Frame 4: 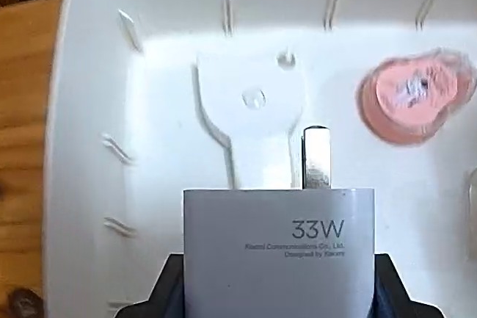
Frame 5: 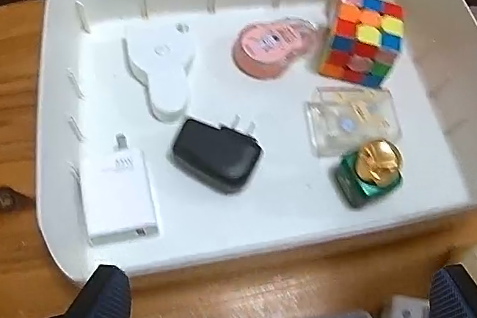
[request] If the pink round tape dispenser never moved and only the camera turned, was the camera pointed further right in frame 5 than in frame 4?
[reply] yes
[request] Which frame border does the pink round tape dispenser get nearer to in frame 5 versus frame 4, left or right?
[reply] left
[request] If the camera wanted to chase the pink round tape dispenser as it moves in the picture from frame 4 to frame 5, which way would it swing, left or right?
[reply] left
